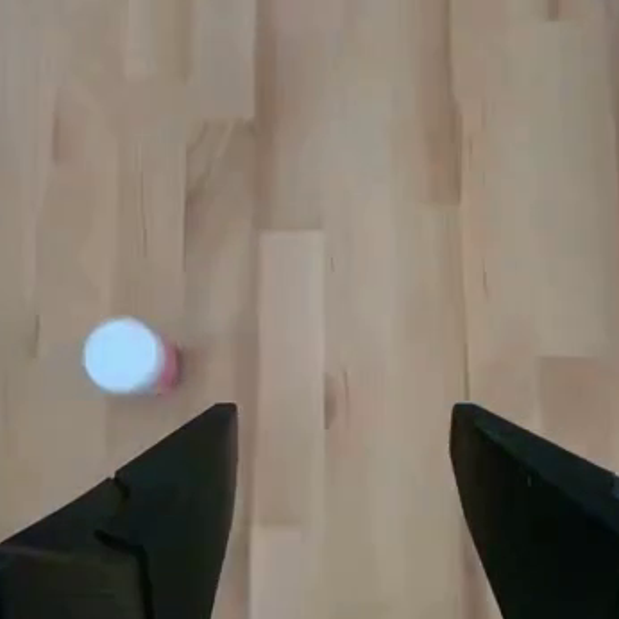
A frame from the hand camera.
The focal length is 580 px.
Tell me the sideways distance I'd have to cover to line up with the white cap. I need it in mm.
left by 98
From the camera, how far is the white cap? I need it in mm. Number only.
294
